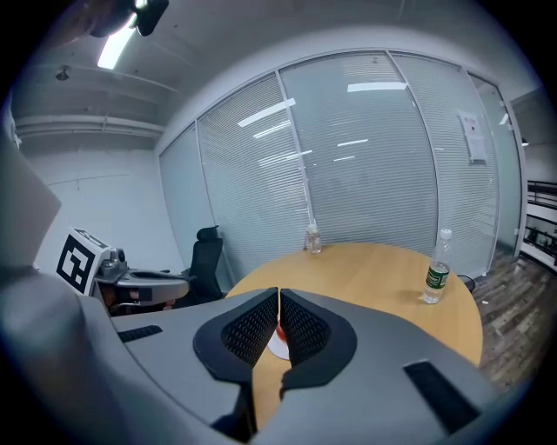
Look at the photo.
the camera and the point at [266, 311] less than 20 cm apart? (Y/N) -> Y.
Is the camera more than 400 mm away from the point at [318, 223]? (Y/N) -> Y.
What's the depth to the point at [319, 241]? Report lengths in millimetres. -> 788 mm.
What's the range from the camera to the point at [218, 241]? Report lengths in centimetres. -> 116.0 cm.
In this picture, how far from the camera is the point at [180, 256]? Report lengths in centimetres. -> 174.6 cm.
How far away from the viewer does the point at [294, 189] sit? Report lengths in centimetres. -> 97.8 cm.
